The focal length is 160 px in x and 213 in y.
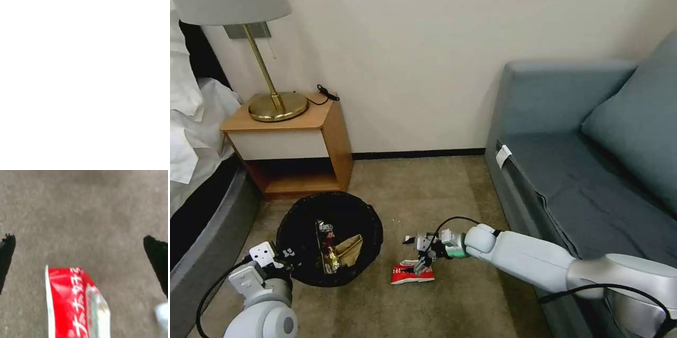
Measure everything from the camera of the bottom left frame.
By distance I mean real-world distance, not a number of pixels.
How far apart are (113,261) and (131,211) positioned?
0.108 m

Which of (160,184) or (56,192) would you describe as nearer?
(56,192)

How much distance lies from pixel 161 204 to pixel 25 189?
308mm

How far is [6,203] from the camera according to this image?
0.285 metres

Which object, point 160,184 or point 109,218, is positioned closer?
point 109,218

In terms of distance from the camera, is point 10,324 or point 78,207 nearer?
point 10,324

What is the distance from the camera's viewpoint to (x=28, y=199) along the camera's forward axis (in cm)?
30.0

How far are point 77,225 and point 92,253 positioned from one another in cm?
5.2

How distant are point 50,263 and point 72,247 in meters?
0.047

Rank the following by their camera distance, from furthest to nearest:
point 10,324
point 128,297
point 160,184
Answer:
1. point 160,184
2. point 128,297
3. point 10,324

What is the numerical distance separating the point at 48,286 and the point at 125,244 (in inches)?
6.59

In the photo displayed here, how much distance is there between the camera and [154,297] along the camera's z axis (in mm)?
296

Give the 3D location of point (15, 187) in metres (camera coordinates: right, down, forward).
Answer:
(-0.140, -0.102, 0.302)

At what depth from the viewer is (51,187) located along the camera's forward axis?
0.324 meters

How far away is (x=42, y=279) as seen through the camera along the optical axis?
10.07 inches

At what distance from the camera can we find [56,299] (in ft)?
0.747

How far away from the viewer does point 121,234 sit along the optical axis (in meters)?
0.325

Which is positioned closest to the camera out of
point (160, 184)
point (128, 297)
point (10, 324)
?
point (10, 324)

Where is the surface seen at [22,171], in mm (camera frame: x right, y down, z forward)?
(-132, -133, 320)

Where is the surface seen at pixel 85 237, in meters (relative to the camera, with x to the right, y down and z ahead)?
(0.001, -0.023, 0.302)

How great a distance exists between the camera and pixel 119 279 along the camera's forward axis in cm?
29.1

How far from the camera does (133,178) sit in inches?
15.47

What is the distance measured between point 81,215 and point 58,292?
0.137 m
